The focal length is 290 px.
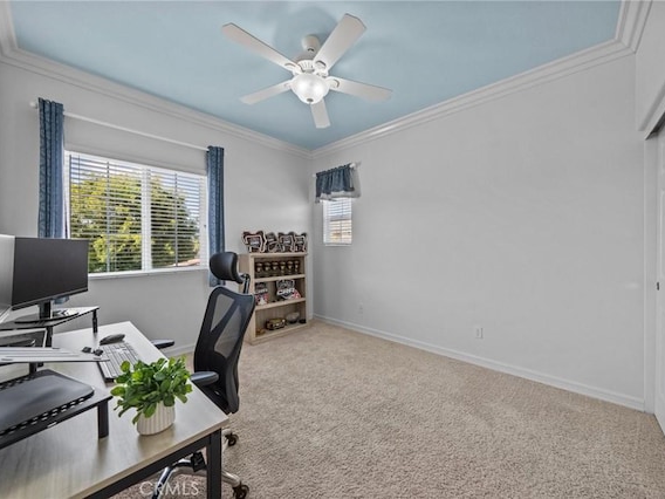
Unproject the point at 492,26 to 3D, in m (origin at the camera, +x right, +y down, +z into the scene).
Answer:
(1.11, -1.53, 1.97)

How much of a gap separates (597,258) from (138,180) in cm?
425

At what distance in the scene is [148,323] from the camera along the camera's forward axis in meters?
3.12

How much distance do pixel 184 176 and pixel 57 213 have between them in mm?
1202

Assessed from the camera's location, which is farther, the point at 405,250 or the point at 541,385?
the point at 405,250

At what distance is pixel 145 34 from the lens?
2.16 meters

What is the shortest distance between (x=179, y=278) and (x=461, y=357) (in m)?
3.20

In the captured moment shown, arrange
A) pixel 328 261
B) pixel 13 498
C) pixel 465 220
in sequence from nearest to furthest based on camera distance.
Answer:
1. pixel 13 498
2. pixel 465 220
3. pixel 328 261

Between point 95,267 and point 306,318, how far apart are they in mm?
2556

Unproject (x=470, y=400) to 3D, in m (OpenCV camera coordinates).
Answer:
(1.10, 1.19, 2.28)

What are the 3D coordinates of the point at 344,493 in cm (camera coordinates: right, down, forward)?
(7, 123, 147)

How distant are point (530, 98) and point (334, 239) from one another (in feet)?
9.31

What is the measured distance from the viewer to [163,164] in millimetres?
3223

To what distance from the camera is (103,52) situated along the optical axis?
7.77ft

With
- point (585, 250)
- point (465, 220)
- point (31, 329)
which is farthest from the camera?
point (465, 220)

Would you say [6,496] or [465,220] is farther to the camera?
[465,220]

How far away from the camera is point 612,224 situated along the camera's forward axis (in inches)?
85.1

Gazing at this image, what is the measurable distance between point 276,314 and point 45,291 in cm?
278

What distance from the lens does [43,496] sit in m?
0.70

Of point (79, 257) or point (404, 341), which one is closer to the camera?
point (79, 257)

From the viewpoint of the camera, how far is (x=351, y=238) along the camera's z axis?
13.6 ft

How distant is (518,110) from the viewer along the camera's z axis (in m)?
2.62

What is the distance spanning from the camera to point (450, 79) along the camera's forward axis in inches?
104
